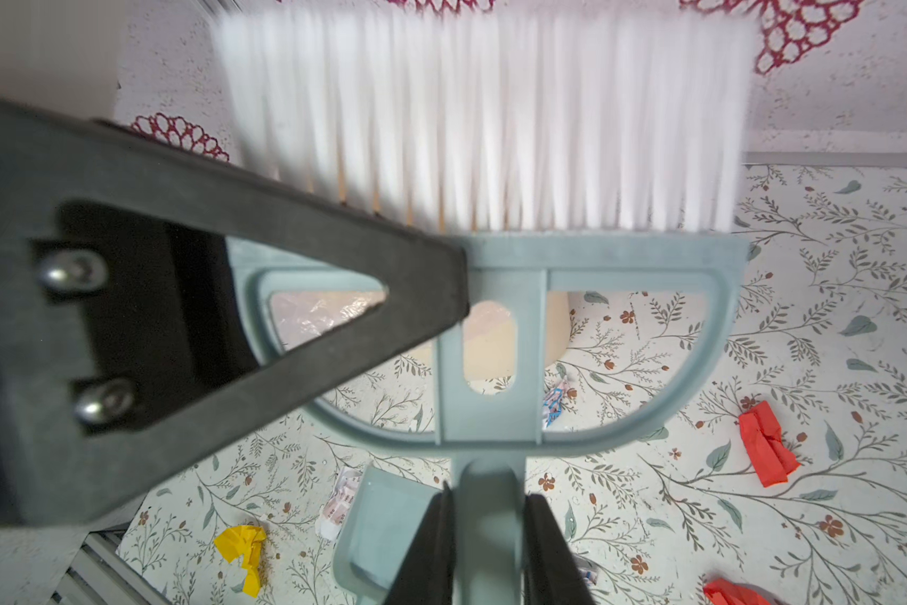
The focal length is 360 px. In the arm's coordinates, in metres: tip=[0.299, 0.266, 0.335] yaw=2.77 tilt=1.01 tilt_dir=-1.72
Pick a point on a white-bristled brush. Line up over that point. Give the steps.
White-bristled brush: pixel (516, 121)
Going straight down, the gripper lands at: (486, 516)
Error right in the picture ≈ 0.026 m
Error up in the picture ≈ 0.064 m
Picture right, in the arm's axes = (cos(yaw), sin(yaw)) = (cos(2.77), sin(2.77)) = (-0.932, 0.363)
Picture up, in the arm's axes = (-sin(yaw), cos(yaw)) = (-0.363, -0.932)
Move = error right · picture right + error up · picture up = 0.026 · (-0.932, 0.363) + 0.064 · (-0.363, -0.932) = (-0.047, -0.050) m
New position = tip + move = (0.299, 0.266) + (-0.047, -0.050) = (0.252, 0.216) m
Distance to move = √((-0.047)² + (-0.050)²) = 0.069 m
Lined up before moving (within 0.02 m)? 0.069 ≥ 0.02, so no
